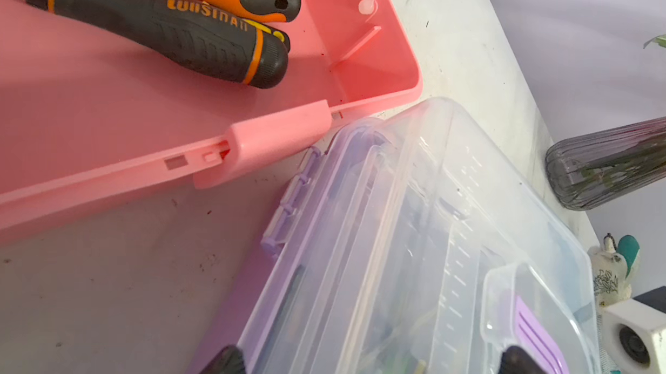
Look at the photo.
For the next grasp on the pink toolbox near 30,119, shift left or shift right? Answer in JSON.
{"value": "left"}
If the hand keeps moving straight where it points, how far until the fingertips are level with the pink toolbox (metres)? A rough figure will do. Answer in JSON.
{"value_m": 0.08}
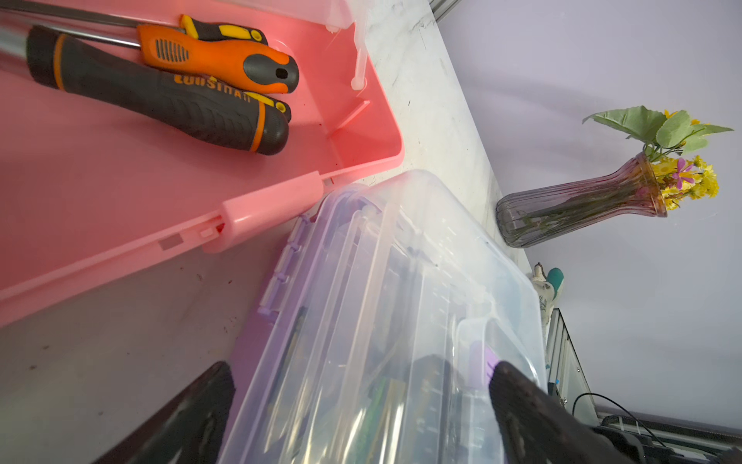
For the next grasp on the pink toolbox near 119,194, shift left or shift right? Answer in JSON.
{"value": "left"}
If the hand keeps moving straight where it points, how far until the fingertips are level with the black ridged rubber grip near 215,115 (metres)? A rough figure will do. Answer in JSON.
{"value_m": 0.10}
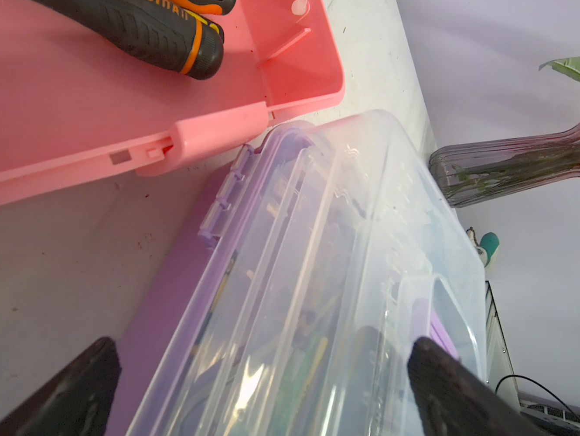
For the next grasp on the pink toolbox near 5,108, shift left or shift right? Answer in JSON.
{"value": "left"}
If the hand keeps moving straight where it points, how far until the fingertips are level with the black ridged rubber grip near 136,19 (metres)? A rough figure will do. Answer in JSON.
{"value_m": 0.11}
